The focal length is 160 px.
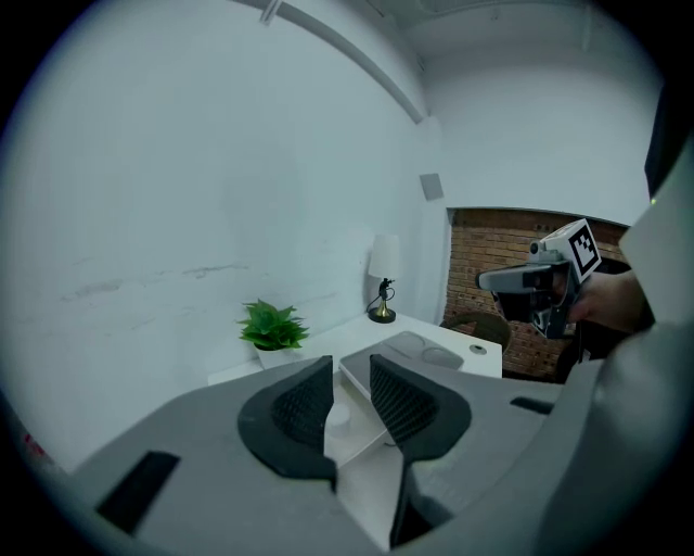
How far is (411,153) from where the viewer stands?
94.9 cm

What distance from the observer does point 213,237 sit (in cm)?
32.8

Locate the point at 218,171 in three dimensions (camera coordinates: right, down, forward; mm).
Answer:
(-319, -265, 298)

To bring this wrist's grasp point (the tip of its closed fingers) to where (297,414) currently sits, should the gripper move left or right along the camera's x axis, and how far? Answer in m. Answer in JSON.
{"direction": "left", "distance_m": 0.032}

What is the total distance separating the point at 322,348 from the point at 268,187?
0.53m

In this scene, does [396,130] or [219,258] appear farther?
[396,130]

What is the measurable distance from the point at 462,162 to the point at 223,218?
5.035 ft

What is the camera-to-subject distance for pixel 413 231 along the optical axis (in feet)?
3.61

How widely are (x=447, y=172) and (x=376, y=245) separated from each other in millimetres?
1046

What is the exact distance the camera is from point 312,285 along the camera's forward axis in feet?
1.87

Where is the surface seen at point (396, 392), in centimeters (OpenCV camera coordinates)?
(2.5, 5.8, 7.1)

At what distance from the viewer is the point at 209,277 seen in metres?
0.34

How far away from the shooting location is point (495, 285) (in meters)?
0.18

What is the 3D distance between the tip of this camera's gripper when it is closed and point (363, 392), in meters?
0.23

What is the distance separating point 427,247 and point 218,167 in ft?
4.50

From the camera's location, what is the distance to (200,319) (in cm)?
32.7

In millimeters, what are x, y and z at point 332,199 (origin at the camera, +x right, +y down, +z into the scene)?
(-56, -291, 565)

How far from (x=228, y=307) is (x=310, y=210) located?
1.271ft

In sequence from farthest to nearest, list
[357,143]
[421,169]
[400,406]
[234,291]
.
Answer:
1. [421,169]
2. [357,143]
3. [234,291]
4. [400,406]

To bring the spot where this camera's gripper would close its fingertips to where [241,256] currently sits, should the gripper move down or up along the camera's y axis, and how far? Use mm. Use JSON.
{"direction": "up", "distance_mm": 110}

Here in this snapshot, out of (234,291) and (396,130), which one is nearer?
(234,291)

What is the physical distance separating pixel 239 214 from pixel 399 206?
85.3 centimetres

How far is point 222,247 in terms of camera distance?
350 mm

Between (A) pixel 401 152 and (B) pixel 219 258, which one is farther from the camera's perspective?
(A) pixel 401 152

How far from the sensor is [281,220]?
450 mm

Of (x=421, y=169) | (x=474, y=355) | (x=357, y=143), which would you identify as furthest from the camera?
(x=421, y=169)

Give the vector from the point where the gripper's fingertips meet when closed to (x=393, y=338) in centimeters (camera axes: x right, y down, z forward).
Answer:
(12.4, 12.1, 34.0)
